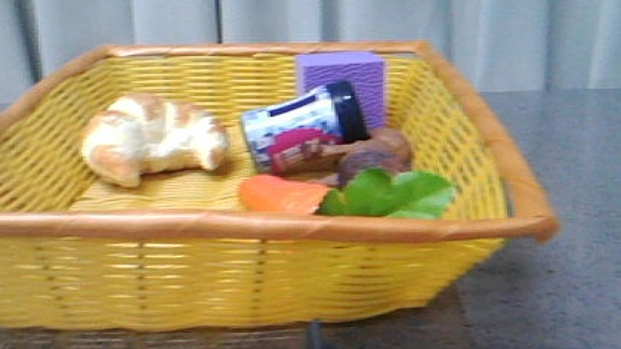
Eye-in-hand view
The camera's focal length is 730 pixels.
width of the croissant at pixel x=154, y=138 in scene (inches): 2.1
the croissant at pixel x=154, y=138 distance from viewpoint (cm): 49.3
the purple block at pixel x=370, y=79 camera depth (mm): 517
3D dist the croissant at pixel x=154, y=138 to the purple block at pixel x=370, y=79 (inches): 6.2
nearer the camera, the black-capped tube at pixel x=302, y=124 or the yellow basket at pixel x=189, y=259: yellow basket
